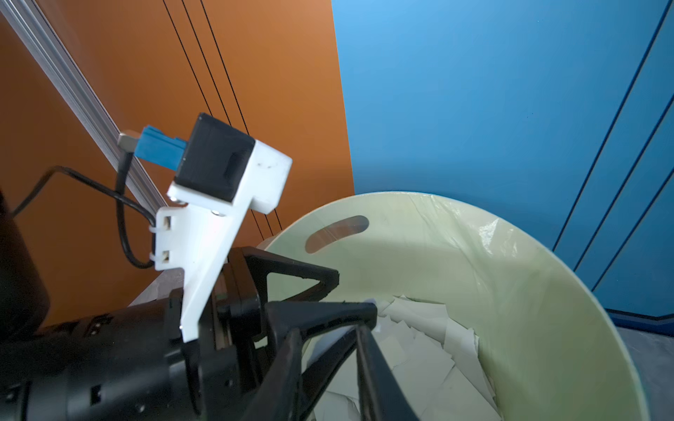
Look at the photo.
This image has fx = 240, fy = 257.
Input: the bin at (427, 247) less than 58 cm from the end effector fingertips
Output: Yes
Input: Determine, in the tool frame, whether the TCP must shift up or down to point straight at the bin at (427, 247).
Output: Down
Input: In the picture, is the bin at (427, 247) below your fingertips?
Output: No
